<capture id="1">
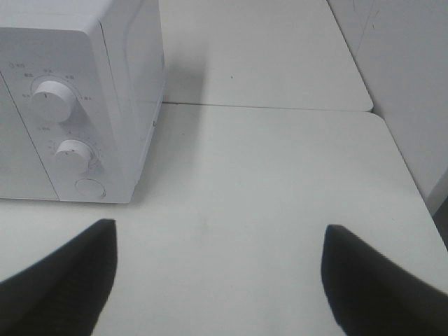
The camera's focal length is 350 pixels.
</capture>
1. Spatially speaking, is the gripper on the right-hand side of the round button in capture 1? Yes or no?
yes
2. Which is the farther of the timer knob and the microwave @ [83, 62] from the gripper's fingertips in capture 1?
timer knob
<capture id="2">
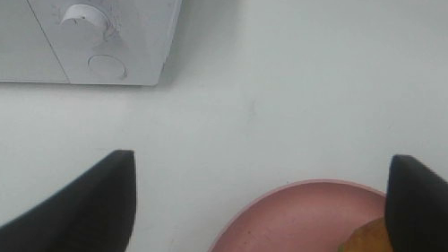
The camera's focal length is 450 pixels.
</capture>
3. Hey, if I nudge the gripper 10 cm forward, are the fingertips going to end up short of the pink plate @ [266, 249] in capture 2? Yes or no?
yes
